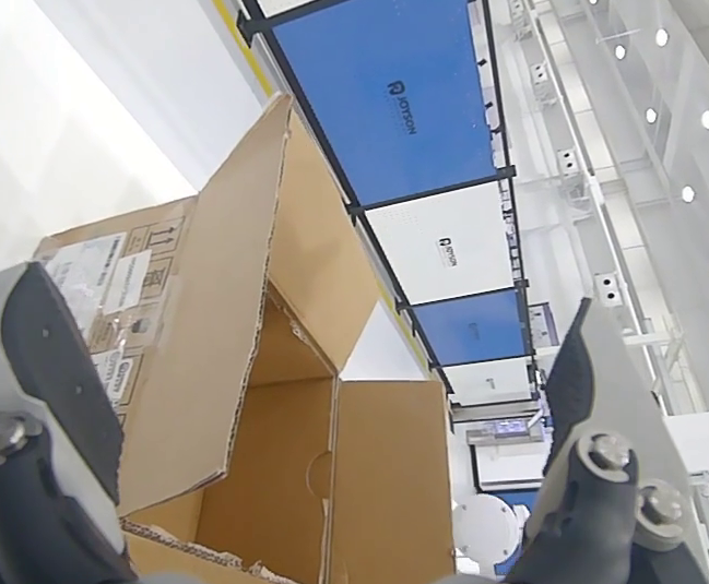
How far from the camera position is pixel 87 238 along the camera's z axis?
1.290 feet

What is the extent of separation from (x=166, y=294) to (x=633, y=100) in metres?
8.123

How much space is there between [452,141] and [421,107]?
324mm

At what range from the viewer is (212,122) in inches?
81.86

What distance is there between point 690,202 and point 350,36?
5637 millimetres

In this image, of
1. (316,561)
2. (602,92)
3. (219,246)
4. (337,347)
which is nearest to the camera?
(219,246)

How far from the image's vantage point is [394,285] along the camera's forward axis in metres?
4.426

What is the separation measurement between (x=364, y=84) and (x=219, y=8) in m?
0.855

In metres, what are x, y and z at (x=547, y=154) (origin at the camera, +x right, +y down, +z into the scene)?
(2.483, -1.777, 6.816)

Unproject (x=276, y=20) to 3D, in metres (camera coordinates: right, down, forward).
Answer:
(-0.373, -1.322, 2.457)

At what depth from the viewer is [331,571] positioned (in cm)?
50.2

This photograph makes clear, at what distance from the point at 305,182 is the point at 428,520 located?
346mm

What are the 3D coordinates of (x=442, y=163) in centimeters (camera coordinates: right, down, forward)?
(55.1, -80.4, 326.8)

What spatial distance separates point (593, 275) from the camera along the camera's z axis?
259.92 inches

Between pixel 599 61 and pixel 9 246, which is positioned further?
pixel 599 61

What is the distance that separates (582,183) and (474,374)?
9.946 feet

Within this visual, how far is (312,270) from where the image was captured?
0.536 metres

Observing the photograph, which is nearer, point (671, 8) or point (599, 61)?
point (671, 8)

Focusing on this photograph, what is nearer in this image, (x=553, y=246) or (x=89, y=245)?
(x=89, y=245)

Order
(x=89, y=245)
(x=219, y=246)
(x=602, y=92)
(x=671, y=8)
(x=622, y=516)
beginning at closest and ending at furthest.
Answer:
(x=622, y=516), (x=219, y=246), (x=89, y=245), (x=671, y=8), (x=602, y=92)

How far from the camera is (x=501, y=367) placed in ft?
18.079

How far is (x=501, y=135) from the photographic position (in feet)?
10.208

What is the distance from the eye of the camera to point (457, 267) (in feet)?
13.762
